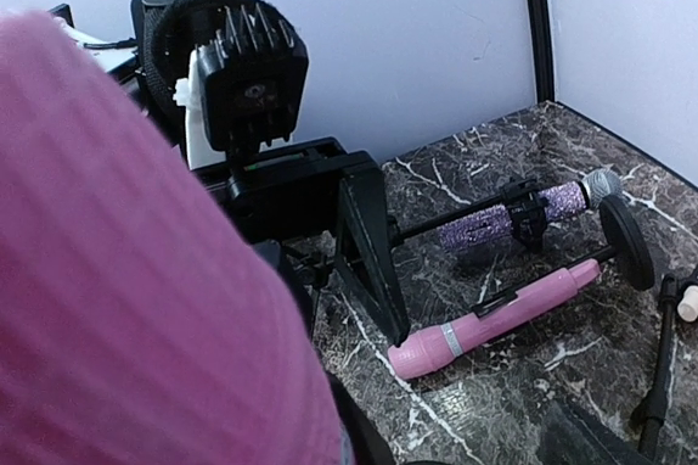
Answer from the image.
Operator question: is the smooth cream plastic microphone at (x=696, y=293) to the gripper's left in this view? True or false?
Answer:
False
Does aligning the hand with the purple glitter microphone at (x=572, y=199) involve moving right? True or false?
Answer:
True
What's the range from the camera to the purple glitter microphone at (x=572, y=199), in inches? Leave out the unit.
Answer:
17.9
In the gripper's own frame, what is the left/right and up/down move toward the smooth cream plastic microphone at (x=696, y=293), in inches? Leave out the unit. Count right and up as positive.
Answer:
(12.9, -5.1)
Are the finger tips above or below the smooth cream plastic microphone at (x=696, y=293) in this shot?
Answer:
Below
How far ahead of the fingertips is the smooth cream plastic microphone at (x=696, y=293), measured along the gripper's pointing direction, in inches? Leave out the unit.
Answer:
8.4
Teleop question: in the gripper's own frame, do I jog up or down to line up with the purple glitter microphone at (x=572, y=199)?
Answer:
down
